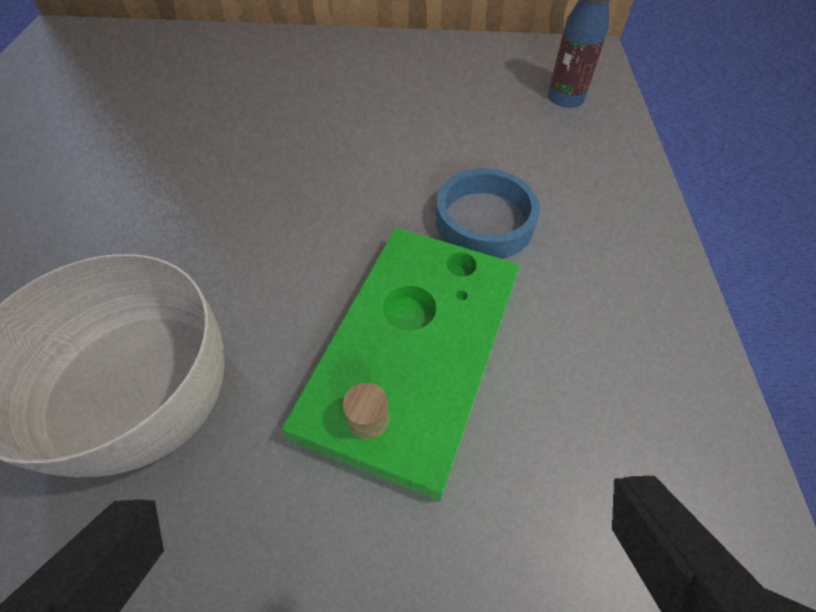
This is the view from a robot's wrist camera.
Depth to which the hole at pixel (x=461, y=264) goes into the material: 1.6 cm
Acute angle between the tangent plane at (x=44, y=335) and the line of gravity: 11°
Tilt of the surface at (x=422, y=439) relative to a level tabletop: 0°
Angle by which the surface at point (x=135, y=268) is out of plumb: 2°
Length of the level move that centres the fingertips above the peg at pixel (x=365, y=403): 9.2 cm
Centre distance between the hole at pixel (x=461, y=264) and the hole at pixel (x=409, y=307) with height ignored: 5.9 cm
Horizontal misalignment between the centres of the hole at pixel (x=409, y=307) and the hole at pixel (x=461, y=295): 4.1 cm
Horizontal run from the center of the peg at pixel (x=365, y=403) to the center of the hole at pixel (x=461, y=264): 14.5 cm
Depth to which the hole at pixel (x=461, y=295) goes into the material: 0.6 cm
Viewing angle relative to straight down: 34°
